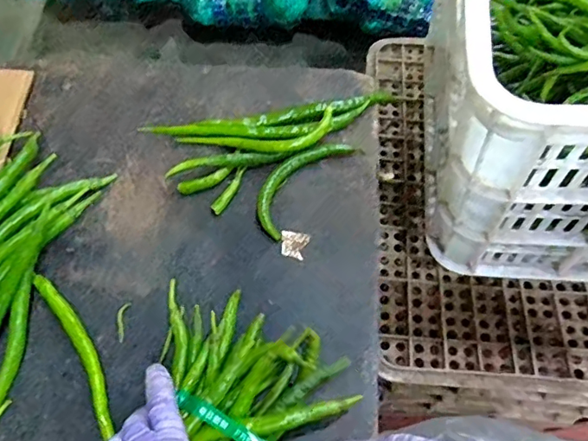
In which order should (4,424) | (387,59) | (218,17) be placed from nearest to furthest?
(4,424) < (387,59) < (218,17)

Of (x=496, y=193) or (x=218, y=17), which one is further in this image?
(x=218, y=17)

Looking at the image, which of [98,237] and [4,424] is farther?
[98,237]

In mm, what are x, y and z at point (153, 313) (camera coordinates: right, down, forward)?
(-136, 90, 504)

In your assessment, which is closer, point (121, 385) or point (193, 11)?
point (121, 385)

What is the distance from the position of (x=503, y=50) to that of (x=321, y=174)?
0.923 ft

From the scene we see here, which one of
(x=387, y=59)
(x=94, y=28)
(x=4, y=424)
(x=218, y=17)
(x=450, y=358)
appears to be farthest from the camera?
(x=94, y=28)

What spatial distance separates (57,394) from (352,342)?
0.273 metres

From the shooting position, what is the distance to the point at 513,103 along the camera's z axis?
0.357 m

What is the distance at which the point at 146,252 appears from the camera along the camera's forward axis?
0.529 metres

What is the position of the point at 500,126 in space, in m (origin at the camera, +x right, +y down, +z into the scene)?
(0.150, -0.068, 0.380)

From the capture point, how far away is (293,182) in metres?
0.547

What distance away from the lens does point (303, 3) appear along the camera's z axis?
57.89 inches

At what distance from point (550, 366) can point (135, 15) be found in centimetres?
158.6

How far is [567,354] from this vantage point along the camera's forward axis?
2.226 feet

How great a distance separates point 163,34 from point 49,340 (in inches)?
58.10

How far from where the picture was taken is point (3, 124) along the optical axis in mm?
580

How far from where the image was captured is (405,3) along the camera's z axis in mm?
1419

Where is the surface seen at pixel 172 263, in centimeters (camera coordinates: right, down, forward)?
(-12.2, 4.3, 52.4)

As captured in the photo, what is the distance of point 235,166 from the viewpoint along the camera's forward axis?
55.5 cm

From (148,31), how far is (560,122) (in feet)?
5.351

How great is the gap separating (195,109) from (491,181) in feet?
1.088

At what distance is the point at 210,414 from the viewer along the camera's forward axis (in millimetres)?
401
